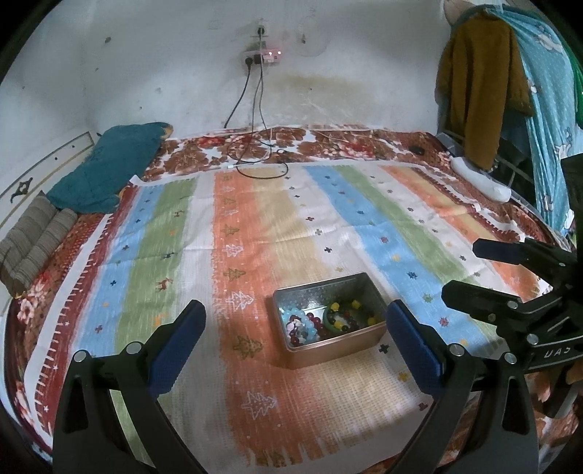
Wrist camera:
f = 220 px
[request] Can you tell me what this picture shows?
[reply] Black gripper jaws are held over a bed with a striped, patterned sheet, where an open metal container holds small colourful items.
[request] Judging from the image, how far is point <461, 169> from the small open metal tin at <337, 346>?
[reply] 45.9 inches
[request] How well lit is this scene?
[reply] Bright and evenly lit
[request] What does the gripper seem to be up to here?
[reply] Reaching toward items on a bed
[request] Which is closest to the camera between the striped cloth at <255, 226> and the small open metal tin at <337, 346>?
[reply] the small open metal tin
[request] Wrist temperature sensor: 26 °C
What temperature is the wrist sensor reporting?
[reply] The wrist sensor is reporting 26 °C.
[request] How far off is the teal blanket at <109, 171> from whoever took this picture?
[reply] 22.6 inches
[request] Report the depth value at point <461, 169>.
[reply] 35.3 inches
